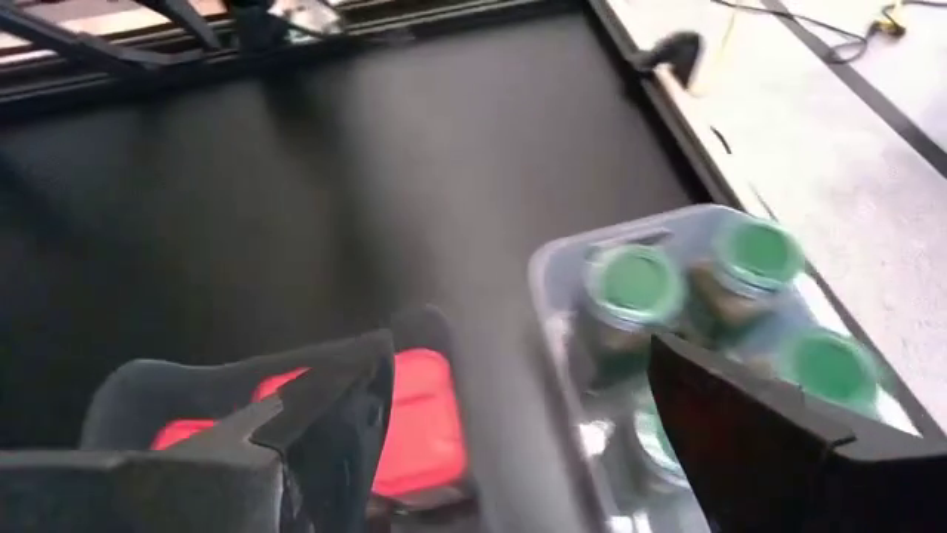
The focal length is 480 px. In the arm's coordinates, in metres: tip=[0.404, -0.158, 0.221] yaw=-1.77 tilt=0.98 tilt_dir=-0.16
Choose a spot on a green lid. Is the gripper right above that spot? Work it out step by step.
Green lid: pixel (761, 258)
Going straight down, the gripper lands at: (515, 515)
Offset right in the image: about 0.126 m
Offset up in the image: about 0.098 m
Image right, in the arm's axes = (cos(yaw), sin(yaw)) = (cos(-1.77), sin(-1.77)) = (-0.198, -0.980)
Image up, in the arm's axes = (-sin(yaw), cos(yaw)) = (0.980, -0.198)
Move = offset right * image right + offset up * image up = 0.126 * (-0.198, -0.980) + 0.098 * (0.980, -0.198) = (0.071, -0.143) m
New position = tip + move = (0.404, -0.158) + (0.071, -0.143) = (0.475, -0.301) m
Length of the move = sqrt(0.071^2 + (-0.143)^2) = 0.160 m
Lined up (within 0.02 m)? 0.160 >= 0.02, so no
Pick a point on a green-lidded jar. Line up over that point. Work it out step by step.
Green-lidded jar: pixel (637, 287)
Going straight down, the gripper lands at: (515, 515)
Offset right in the image: about 0.062 m
Offset up in the image: about 0.083 m
Image right, in the arm's axes = (cos(yaw), sin(yaw)) = (cos(-1.77), sin(-1.77)) = (-0.198, -0.980)
Image up, in the arm's axes = (-sin(yaw), cos(yaw)) = (0.980, -0.198)
Move = offset right * image right + offset up * image up = 0.062 * (-0.198, -0.980) + 0.083 * (0.980, -0.198) = (0.069, -0.077) m
New position = tip + move = (0.404, -0.158) + (0.069, -0.077) = (0.473, -0.235) m
Length of the move = sqrt(0.069^2 + (-0.077)^2) = 0.103 m
Lined up already (within 0.02 m)? 0.103 >= 0.02, so no
